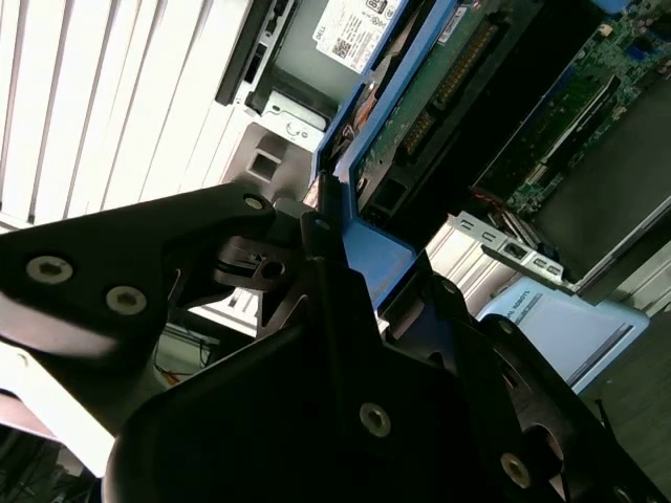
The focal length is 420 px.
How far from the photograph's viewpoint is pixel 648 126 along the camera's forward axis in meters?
0.39

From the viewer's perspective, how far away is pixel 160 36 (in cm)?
41.5

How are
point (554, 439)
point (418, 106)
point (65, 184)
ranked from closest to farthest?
point (554, 439)
point (418, 106)
point (65, 184)

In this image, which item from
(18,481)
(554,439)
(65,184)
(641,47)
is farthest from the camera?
(18,481)

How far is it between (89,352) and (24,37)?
50.3cm

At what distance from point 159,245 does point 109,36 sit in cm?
43.9

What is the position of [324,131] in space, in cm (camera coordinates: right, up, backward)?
(-0.7, 8.3, -29.4)

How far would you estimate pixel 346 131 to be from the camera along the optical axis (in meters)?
0.22

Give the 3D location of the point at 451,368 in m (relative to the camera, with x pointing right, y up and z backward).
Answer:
(0.027, -0.027, -0.094)

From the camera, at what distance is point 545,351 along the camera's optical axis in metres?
0.58

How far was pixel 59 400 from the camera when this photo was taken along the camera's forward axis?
0.07 metres

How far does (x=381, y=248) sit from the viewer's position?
13.9 cm

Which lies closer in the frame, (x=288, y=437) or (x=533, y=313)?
(x=288, y=437)

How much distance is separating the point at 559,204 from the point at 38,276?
19.23 inches

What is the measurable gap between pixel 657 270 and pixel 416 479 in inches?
25.17

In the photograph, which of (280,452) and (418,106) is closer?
(280,452)

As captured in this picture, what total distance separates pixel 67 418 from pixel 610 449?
0.370ft

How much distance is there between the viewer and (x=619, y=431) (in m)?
2.01

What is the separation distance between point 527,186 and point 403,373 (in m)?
0.45

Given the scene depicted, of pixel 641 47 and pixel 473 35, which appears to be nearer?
pixel 473 35

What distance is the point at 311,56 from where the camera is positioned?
10.99 inches

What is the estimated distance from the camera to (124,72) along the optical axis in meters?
0.43

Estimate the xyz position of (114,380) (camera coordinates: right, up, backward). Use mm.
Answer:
(-37, -22, -69)
